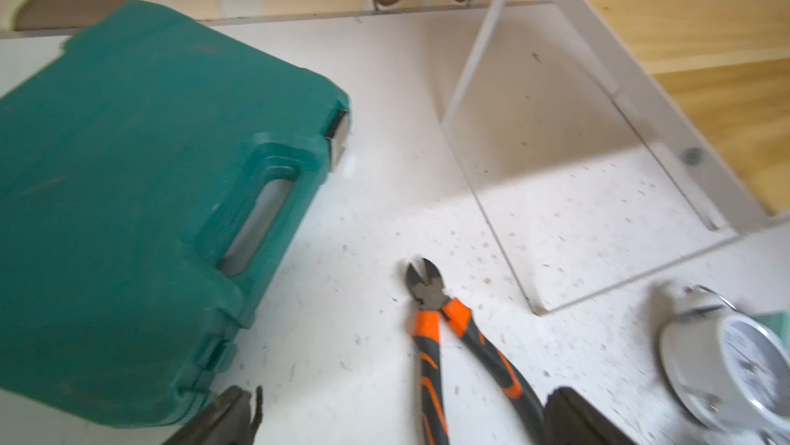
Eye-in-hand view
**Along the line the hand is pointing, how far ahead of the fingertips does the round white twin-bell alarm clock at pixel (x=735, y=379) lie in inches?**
3.6 inches

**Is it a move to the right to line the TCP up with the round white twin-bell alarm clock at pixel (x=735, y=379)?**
yes

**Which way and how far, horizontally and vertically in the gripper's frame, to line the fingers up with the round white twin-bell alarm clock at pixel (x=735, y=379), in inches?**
right 9.7 inches / down 4.2 inches

